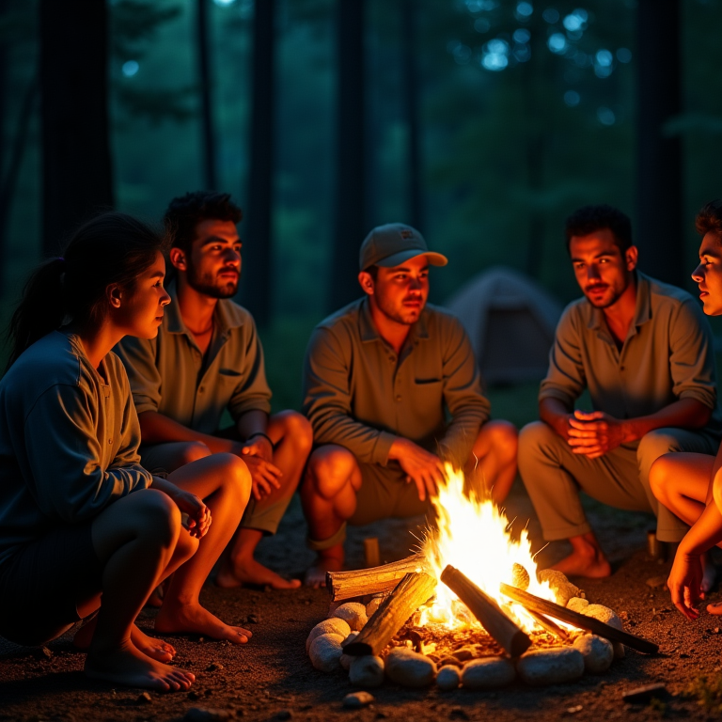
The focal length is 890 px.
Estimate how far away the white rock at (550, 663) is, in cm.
306.8
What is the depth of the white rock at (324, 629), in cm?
351.0
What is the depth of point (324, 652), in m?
3.326
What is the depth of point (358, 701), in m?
2.924
